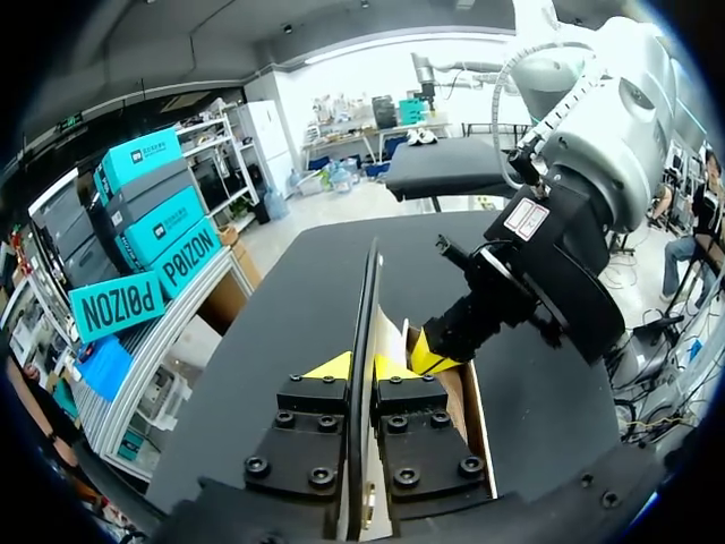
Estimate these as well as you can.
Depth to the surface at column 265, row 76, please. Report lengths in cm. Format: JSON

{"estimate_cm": 337.6}

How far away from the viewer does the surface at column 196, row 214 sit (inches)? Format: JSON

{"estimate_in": 31.2}

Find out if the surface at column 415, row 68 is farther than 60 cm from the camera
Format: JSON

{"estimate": true}

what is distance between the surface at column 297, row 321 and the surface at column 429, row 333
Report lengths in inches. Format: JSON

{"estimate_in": 12.6}

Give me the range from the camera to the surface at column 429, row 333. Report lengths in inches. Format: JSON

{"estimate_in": 7.3}

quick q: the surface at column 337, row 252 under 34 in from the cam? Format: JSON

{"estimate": true}

